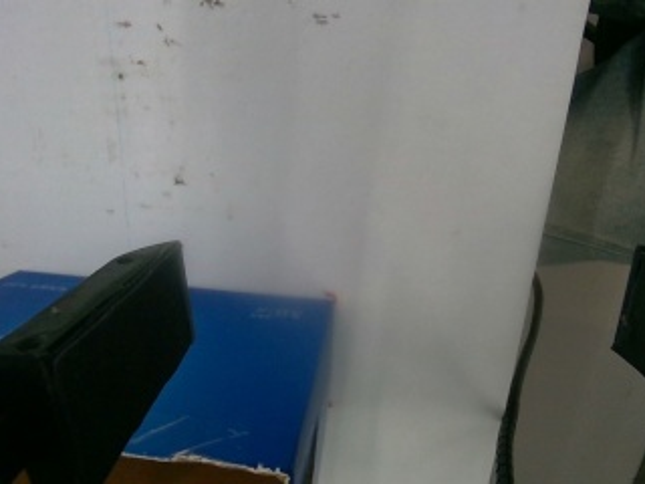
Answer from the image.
**Question:** Guess how far point <59, 194> is from the lens. Reply in plain English.
**Answer:** Point <59, 194> appears at a camera distance of 32.9 centimeters.

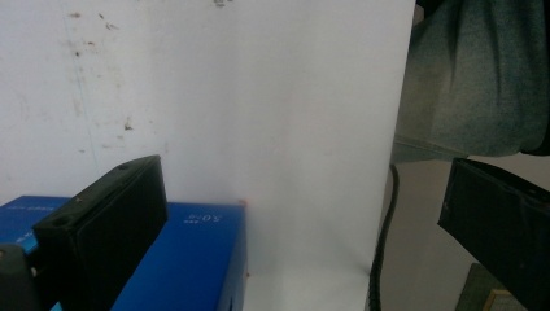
**Question:** Guess how far point <228, 287> is from the lens. Reply in plain English.
**Answer:** Point <228, 287> appears at a camera distance of 21.4 centimeters.

